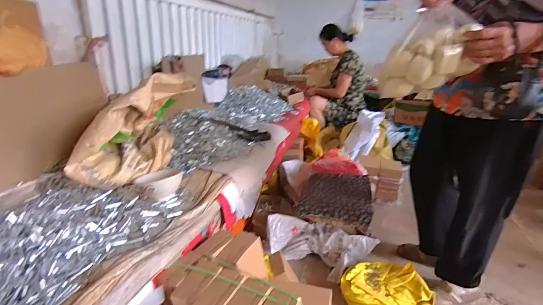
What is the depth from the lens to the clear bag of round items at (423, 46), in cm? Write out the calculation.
Edges: (377, 77), (482, 26)
Physical size across the view ≈ 30.3 cm
Size in pixels = √((482 − 377)² + (77 − 26)²) = 117 px
Focal length ≈ 300 px
Depth = focal length × physical size ÷ size in pixels = 300 × 30.3 ÷ 117 = 77.7 cm
